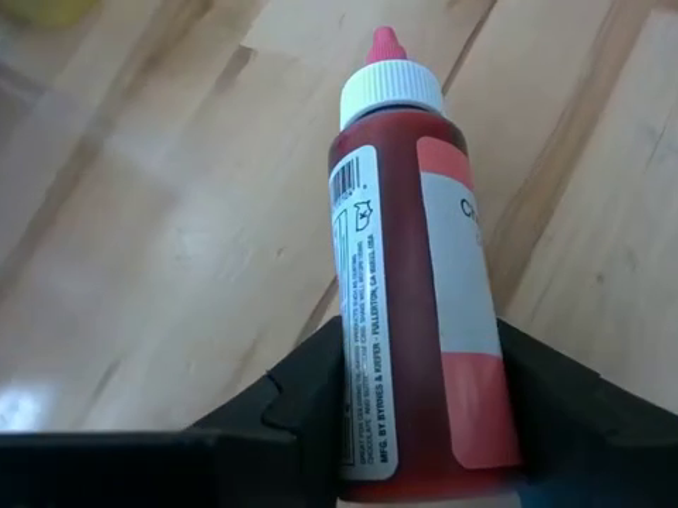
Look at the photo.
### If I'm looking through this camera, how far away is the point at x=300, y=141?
5.6 in

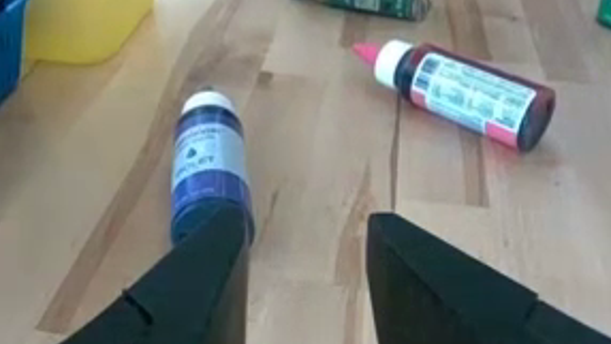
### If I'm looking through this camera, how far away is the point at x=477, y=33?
20.7 in

